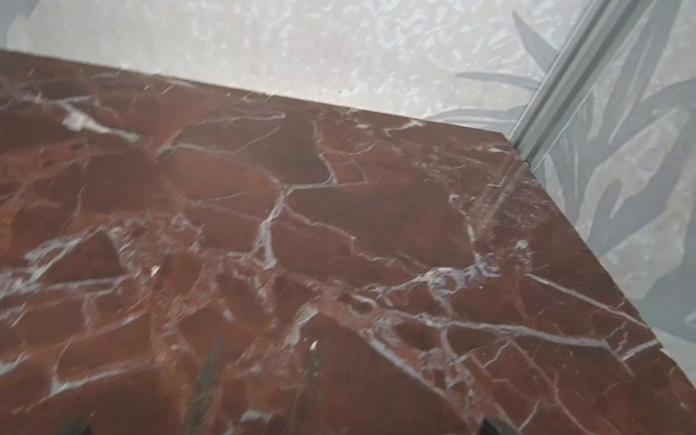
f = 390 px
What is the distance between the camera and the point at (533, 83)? Roughly 485 mm from the viewpoint.
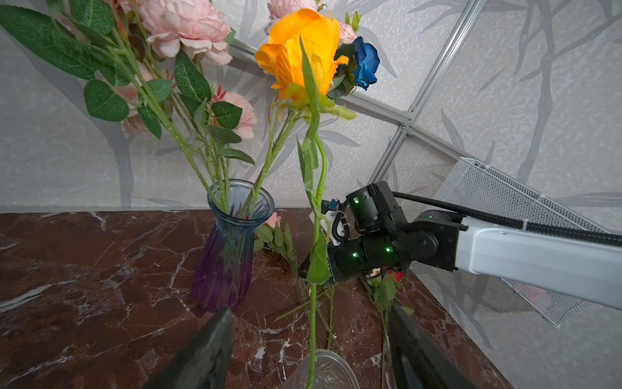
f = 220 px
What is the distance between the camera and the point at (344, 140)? Roughly 746 mm from the viewpoint.
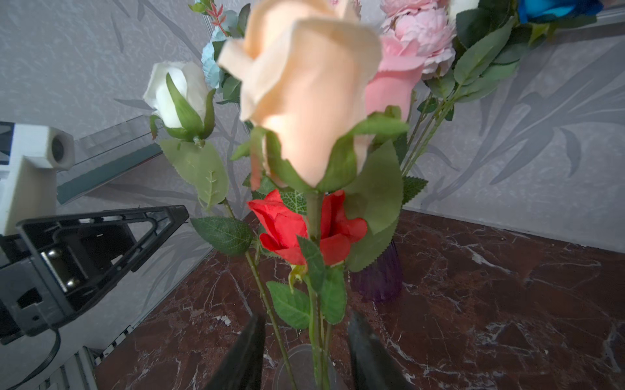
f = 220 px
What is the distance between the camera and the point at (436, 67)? Roughly 223 mm from the viewpoint.
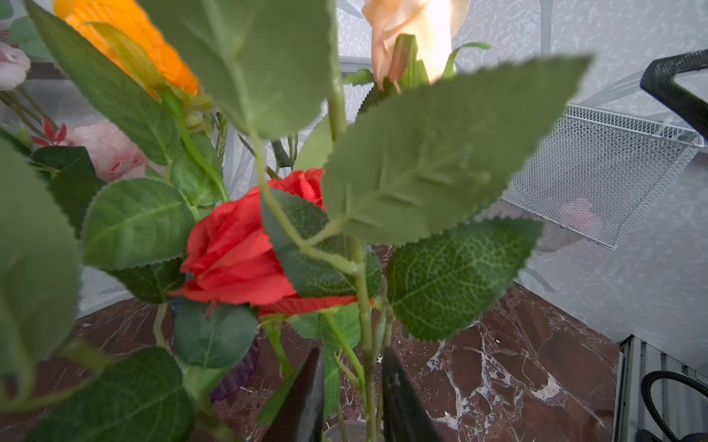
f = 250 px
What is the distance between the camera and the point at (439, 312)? Roughly 76 mm from the viewpoint.
